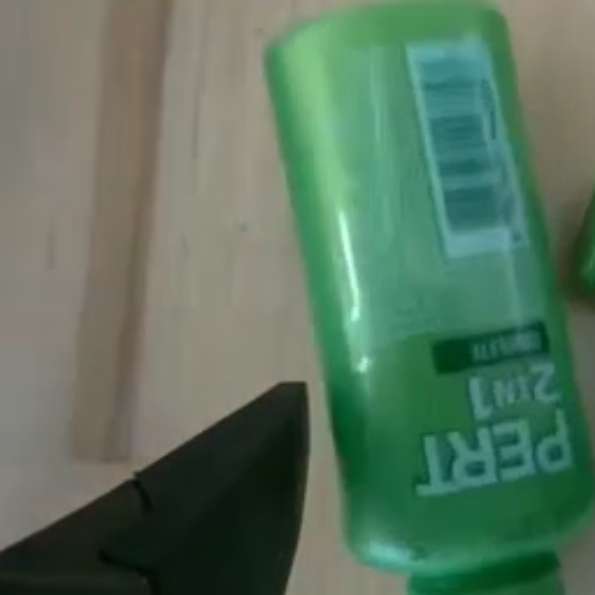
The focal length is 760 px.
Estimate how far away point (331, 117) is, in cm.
10.4
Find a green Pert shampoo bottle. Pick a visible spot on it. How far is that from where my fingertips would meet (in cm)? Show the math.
Where the fingertips would meet: at (483, 417), depth ≈ 11.0 cm
Green Pert shampoo bottle: at (440, 321), depth ≈ 9.9 cm
Ahead = object depth - fingertip depth = 9.9 - 11.0 = -1.1 cm
Right of the fingertips ≈ -0.7 cm
Down from the fingertips ≈ -1.4 cm
Distance = √(ahead² + right² + down²) = √((-1.1)² + (-0.7)² + (-1.4)²) = 1.9 cm
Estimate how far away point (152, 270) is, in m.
0.13
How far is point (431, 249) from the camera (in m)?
0.10
